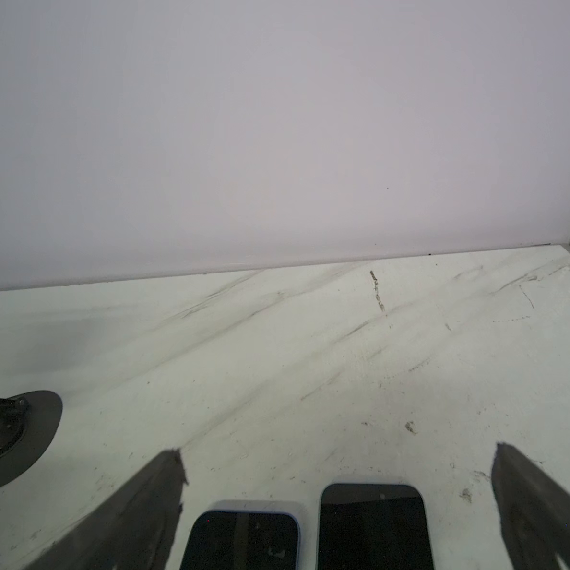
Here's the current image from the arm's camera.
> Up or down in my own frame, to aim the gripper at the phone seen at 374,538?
down
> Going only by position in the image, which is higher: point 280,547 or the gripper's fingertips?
the gripper's fingertips
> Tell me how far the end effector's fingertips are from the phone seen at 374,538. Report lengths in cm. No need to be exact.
approximately 15 cm
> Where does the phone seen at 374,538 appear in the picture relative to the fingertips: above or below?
below
